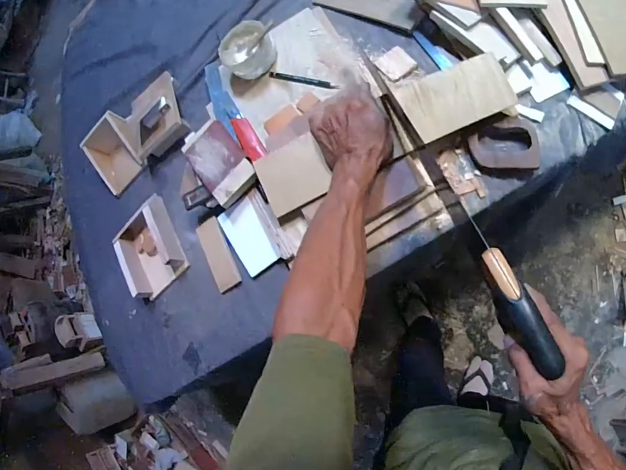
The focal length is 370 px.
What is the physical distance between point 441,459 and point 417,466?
0.044 m

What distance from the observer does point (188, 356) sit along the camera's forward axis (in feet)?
1.985

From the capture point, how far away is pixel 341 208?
0.378m

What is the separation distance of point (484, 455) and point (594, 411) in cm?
111.0

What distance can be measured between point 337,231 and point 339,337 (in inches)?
4.18

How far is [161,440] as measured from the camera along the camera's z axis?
1468mm

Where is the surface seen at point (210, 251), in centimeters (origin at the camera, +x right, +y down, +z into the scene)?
(-17.1, 2.6, 59.1)

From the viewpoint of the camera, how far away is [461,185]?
47.8 centimetres

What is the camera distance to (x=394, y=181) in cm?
46.9

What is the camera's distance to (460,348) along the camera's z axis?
1.166m

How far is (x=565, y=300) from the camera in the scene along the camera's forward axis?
1.051 m

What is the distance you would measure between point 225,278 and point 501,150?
0.464m

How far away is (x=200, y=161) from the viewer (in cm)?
54.8

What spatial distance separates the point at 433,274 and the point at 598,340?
0.668m

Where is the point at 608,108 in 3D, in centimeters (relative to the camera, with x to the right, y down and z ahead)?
(44.9, -20.8, 41.5)

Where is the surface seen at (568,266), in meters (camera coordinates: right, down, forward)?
(0.889, 0.115, 1.069)

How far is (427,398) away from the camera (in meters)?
1.144
